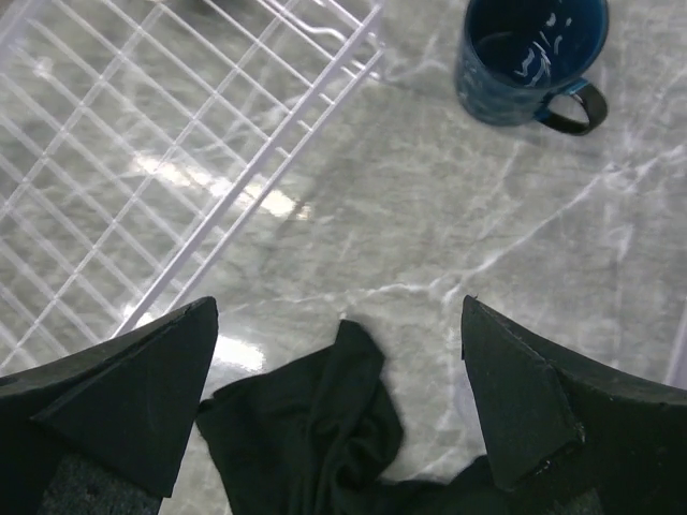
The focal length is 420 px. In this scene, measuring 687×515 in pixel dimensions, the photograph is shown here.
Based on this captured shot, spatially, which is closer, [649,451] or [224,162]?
[649,451]

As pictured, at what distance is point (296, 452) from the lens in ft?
1.131

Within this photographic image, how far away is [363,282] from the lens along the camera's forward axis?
0.356 metres

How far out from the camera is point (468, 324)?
13.9 centimetres

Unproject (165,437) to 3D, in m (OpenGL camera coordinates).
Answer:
(-0.049, -0.048, -0.109)

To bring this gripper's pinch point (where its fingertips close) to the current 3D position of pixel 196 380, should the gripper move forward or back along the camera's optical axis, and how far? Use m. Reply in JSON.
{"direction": "back", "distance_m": 0.019}

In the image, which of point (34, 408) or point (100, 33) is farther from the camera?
point (100, 33)

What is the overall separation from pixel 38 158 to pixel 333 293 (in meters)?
0.309

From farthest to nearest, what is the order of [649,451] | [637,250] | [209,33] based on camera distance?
[209,33], [637,250], [649,451]

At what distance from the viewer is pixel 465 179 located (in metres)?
0.350

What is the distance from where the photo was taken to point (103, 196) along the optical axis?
385mm

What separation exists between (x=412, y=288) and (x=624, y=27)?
27.4 cm

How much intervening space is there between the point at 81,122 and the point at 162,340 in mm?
378

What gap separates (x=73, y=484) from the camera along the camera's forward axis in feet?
0.247

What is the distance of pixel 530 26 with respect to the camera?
12.36 inches

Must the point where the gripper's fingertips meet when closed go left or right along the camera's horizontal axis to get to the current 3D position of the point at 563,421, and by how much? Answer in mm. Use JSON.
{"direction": "right", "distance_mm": 44}

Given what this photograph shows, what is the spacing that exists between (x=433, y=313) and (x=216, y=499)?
0.249m

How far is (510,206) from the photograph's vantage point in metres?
0.345

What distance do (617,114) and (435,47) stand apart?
15.9cm

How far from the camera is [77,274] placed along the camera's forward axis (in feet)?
1.261

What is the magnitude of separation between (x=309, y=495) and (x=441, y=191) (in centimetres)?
26.4

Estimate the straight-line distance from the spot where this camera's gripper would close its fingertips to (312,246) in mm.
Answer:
216

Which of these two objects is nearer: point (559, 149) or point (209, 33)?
point (559, 149)

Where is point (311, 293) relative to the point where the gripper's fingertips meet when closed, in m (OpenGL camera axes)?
(-0.029, -0.014, -0.211)

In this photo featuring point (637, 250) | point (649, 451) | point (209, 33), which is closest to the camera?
point (649, 451)

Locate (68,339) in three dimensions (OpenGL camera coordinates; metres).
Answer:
(-0.261, -0.077, -0.384)

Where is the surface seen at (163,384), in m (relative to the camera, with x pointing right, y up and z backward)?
(-0.048, -0.033, -0.107)
